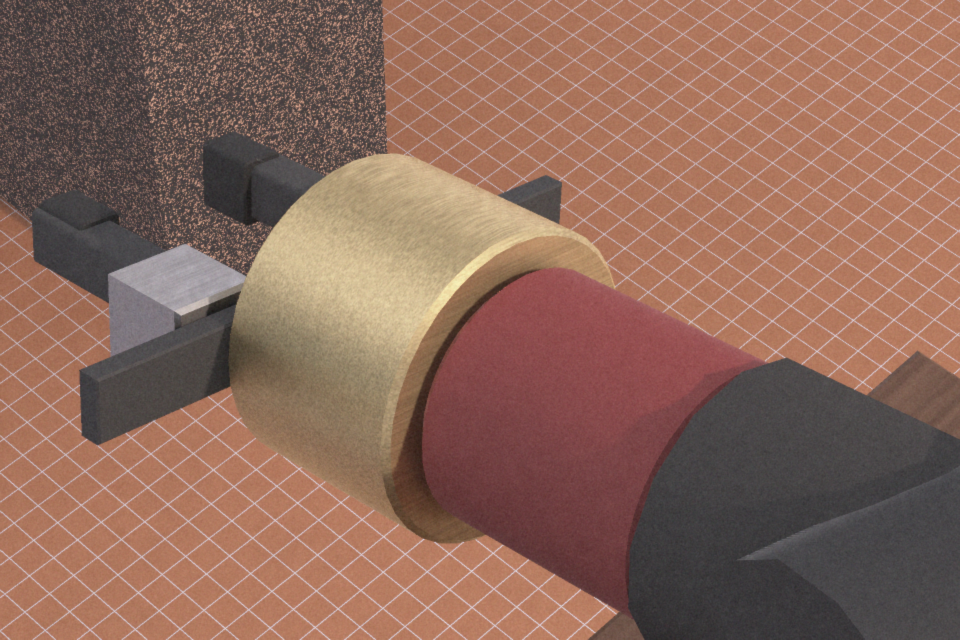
Prompt: camera to pixel column 742, row 310 distance pls
Response: ~1908 millimeters

Prompt: camera to pixel column 646, row 327 distance pls
Response: ~493 millimeters

Prompt: camera to pixel column 355, row 423 distance pls
Response: ~507 millimeters

Prompt: camera to pixel column 784, row 637 distance pls
Response: ~435 millimeters

Prompt: camera to pixel column 541, row 633 distance pls
Response: ~1717 millimeters

